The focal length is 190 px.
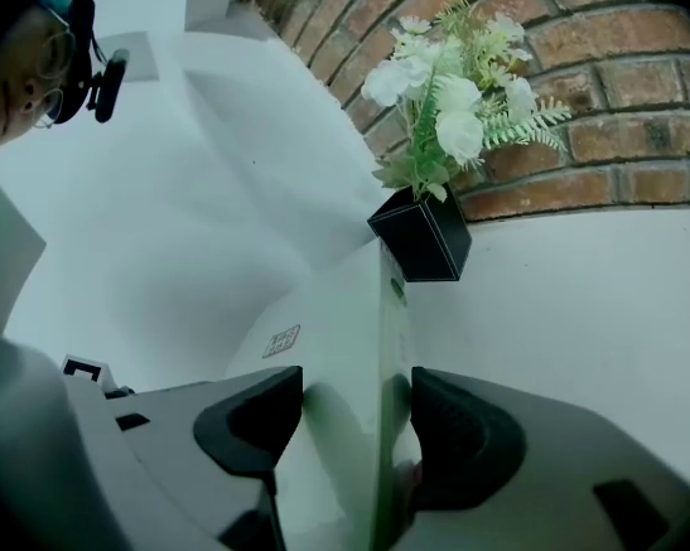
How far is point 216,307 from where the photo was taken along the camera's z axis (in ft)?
0.98

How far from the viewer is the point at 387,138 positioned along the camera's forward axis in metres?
0.30

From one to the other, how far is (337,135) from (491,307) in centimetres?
38.1

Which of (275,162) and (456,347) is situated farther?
(275,162)

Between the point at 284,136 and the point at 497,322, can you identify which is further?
the point at 284,136

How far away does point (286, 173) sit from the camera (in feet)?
0.94

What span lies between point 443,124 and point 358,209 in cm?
25.2

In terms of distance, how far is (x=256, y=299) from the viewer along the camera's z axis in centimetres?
32.0

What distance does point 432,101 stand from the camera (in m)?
0.11

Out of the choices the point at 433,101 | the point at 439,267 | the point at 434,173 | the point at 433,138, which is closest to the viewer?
the point at 433,101

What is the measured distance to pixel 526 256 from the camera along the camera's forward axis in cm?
18.3

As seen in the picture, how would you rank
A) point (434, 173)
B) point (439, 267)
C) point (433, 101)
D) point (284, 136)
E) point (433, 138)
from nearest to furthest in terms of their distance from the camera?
point (433, 101)
point (433, 138)
point (434, 173)
point (439, 267)
point (284, 136)

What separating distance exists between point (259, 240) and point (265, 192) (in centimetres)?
7.9

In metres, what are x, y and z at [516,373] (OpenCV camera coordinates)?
(0.146, 0.086, 0.118)

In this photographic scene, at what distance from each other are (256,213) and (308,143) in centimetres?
15.5

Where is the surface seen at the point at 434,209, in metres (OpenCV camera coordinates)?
(0.101, -0.075, 0.196)

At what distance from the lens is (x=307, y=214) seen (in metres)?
0.31

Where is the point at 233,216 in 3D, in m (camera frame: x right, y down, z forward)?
(-0.182, -0.096, 0.281)

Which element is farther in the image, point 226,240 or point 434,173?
point 226,240

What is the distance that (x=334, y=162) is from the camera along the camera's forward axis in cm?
32.1

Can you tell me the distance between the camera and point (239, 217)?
0.28 metres

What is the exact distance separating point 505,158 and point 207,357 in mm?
600

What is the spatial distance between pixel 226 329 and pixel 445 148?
402 millimetres
